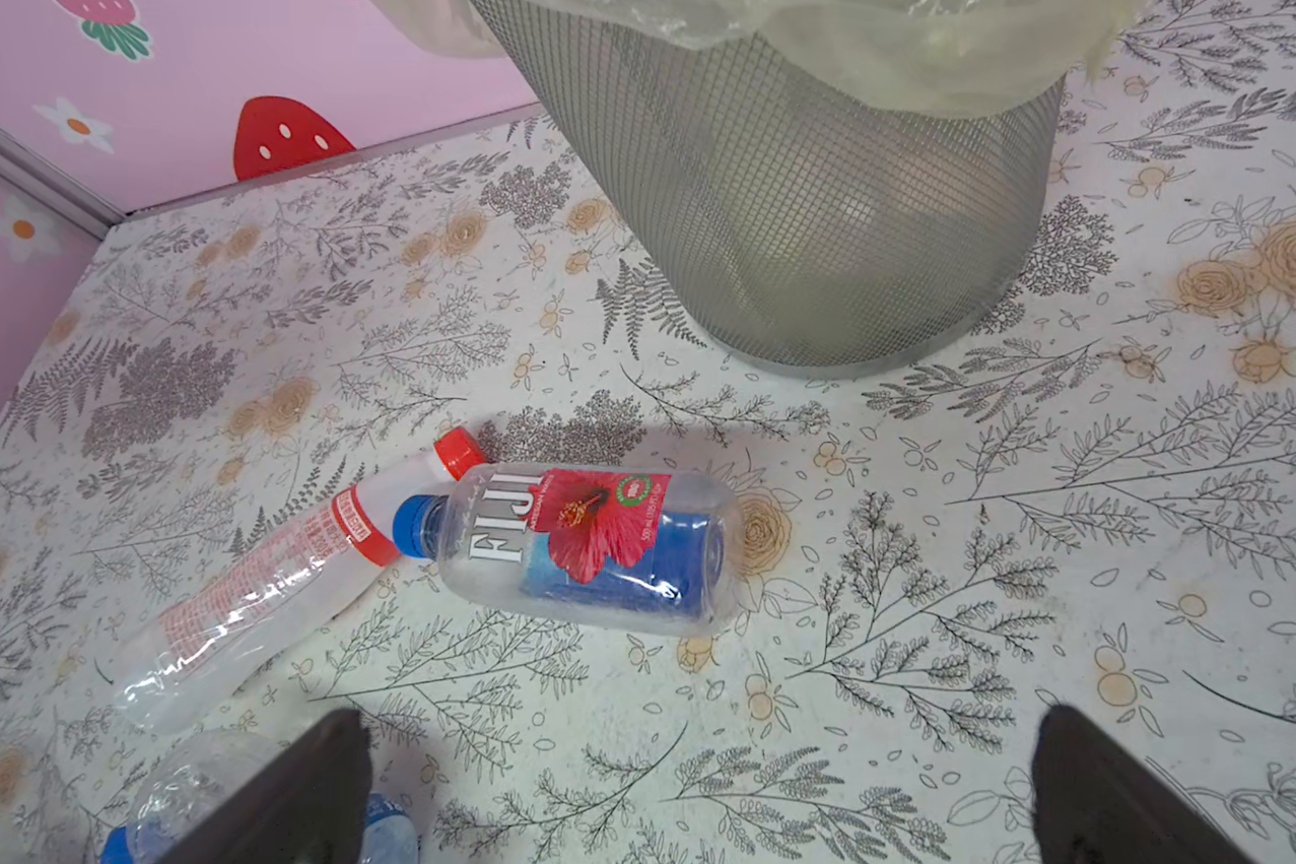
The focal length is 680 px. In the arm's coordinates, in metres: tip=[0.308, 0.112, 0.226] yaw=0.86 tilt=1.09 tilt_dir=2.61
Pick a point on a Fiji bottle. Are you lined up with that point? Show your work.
Fiji bottle: at (573, 543)
Where the gripper would land, going straight down: (884, 827)
Offset right in the picture ~ -0.109 m
Offset up in the picture ~ 0.094 m
Picture right, in the arm's axes = (cos(yaw), sin(yaw)) = (cos(0.86), sin(0.86)) = (0.652, 0.758)
Picture up, in the arm's axes = (-sin(yaw), cos(yaw)) = (-0.758, 0.652)
Move = offset right * picture right + offset up * picture up = -0.109 * (0.652, 0.758) + 0.094 * (-0.758, 0.652) = (-0.142, -0.021) m
New position = tip + move = (0.308, 0.112) + (-0.142, -0.021) = (0.166, 0.091) m
Length of the move = sqrt((-0.142)**2 + (-0.021)**2) = 0.144 m
Lined up (within 0.02 m)? 0.144 >= 0.02, so no
